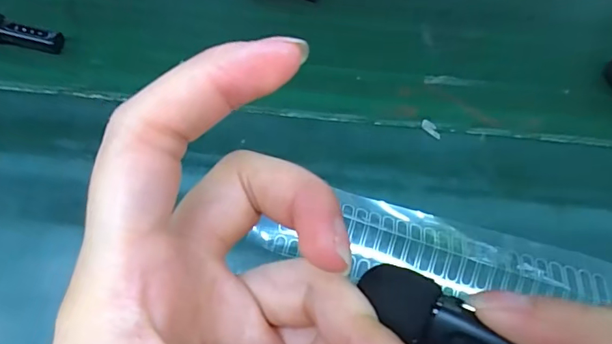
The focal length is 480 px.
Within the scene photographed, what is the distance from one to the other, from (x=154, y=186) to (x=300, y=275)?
0.045 metres

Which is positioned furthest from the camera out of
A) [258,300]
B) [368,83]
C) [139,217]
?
[368,83]

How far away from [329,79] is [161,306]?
0.304 metres

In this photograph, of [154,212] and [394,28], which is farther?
[394,28]

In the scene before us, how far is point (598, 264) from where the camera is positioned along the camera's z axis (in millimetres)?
316

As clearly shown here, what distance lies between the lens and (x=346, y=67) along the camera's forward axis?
38.0 cm

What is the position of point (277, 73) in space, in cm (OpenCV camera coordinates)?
(-0.6, -2.0, 10.2)

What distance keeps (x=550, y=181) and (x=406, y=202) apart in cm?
10.6

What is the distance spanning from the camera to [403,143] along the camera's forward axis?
1.136ft

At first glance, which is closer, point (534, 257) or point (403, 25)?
point (534, 257)

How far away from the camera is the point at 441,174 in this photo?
334 mm

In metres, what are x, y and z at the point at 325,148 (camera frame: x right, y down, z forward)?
(0.013, -0.016, 0.340)

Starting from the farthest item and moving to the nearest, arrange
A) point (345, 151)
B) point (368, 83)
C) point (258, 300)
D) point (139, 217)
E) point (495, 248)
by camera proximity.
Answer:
point (368, 83)
point (345, 151)
point (495, 248)
point (258, 300)
point (139, 217)

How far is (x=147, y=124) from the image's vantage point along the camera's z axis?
94 millimetres

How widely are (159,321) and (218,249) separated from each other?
1.24 inches

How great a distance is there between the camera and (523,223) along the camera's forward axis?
1.070 ft

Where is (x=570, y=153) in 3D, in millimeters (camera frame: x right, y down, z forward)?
(189, -13, 358)

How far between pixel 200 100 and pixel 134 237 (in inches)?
1.22

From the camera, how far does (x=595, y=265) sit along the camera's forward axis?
1.030ft

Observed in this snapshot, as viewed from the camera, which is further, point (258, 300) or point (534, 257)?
point (534, 257)

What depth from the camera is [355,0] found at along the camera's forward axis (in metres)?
0.412

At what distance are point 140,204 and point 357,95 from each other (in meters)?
0.295

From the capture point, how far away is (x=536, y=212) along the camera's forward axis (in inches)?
13.05
